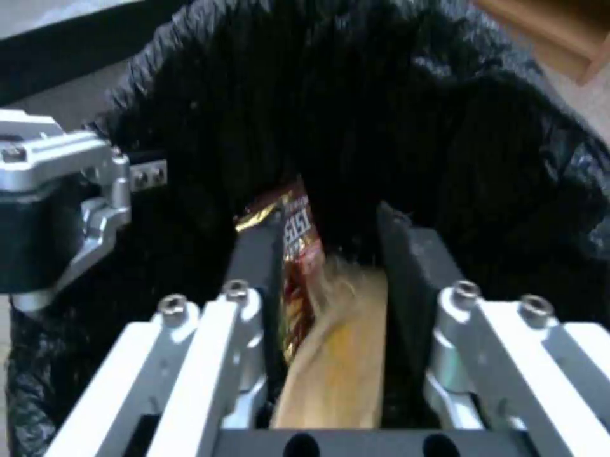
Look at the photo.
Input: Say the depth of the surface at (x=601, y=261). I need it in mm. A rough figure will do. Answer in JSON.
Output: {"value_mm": 134}
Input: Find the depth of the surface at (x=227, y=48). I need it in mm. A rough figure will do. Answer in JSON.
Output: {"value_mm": 187}
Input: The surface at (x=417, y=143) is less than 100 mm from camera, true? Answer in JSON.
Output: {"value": false}
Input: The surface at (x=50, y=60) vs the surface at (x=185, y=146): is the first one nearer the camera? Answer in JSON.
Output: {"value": false}
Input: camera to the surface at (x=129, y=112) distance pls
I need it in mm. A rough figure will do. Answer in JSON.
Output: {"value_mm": 161}
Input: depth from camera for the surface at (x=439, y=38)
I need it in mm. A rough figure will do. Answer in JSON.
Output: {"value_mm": 179}
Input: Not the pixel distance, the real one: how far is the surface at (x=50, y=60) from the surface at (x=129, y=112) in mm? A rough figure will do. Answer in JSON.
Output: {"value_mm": 459}
